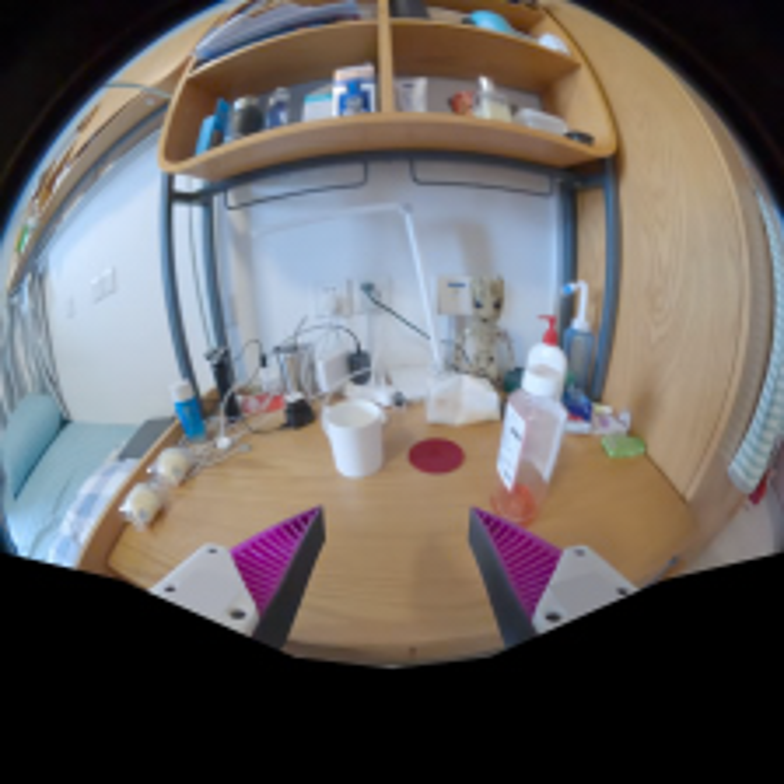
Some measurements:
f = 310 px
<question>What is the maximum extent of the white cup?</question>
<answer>I'd guess 0.113 m.</answer>
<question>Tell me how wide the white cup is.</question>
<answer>About 0.071 m.</answer>
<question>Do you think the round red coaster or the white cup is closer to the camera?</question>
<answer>The white cup is closer to the camera.</answer>
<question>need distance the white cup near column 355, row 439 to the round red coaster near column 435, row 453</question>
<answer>Around 0.142 m, point to point.</answer>
